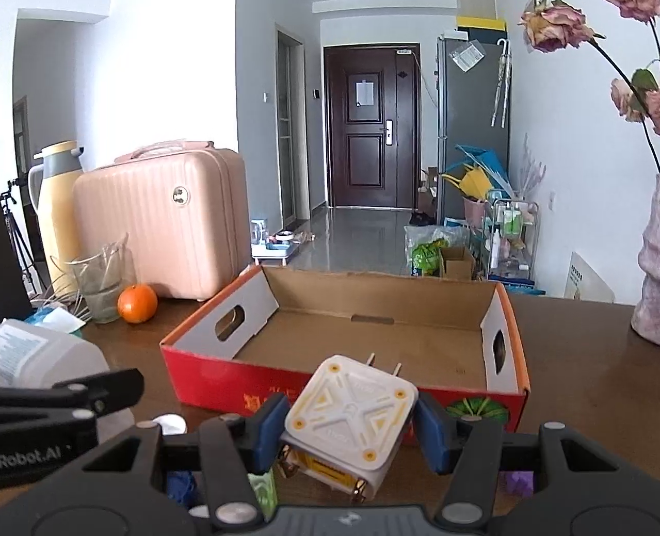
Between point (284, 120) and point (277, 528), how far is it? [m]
4.030 metres
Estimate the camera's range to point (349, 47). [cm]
421.1 centimetres
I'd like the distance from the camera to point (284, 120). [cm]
373.7 centimetres
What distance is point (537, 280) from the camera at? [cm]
179.3 centimetres
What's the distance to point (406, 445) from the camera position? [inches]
11.7 inches
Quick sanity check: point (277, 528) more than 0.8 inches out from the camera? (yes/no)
yes
